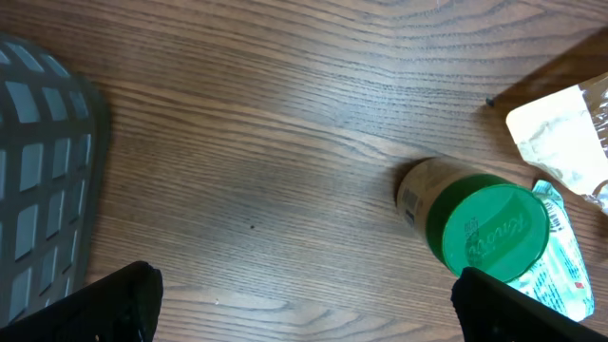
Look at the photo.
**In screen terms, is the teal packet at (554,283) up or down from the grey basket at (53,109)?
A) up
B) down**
B

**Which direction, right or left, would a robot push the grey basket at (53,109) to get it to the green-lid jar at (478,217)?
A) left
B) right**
B

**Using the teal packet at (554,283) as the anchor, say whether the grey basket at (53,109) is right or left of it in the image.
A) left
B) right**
A

